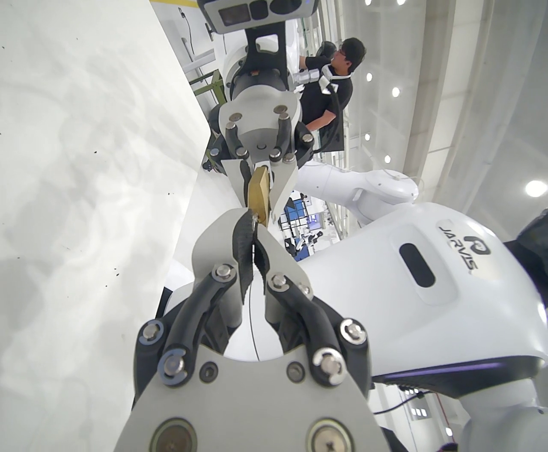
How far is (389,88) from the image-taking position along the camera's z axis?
404.7 centimetres

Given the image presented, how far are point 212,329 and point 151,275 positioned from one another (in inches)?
8.98

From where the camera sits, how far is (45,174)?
0.169 m

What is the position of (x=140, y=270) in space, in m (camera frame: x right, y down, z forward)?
(-0.149, 0.053, 0.252)

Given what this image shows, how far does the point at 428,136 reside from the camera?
12.048 ft

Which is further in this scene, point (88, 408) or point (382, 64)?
point (382, 64)

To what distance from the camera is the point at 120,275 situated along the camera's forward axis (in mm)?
224

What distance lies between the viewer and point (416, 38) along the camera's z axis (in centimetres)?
304.0

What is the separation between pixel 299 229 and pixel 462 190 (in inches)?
130.29

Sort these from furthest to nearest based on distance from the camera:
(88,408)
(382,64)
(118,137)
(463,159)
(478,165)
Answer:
1. (382,64)
2. (463,159)
3. (478,165)
4. (118,137)
5. (88,408)

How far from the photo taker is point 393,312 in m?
0.267

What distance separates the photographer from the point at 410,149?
13.890 ft

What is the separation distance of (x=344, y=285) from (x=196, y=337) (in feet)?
1.007

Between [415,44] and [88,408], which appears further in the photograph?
[415,44]

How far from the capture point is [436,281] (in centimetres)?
25.1

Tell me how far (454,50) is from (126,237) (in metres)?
4.552

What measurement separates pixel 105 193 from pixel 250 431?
0.875 feet

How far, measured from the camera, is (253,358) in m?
0.325

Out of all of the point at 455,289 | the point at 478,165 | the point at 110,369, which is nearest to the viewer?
the point at 110,369

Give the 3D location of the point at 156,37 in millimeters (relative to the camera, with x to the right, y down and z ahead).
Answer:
(-226, -417, 418)

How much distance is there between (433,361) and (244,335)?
0.850 feet

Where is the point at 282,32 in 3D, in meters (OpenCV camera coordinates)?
(0.019, -0.160, 0.159)

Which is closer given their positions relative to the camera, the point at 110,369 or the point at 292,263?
the point at 292,263
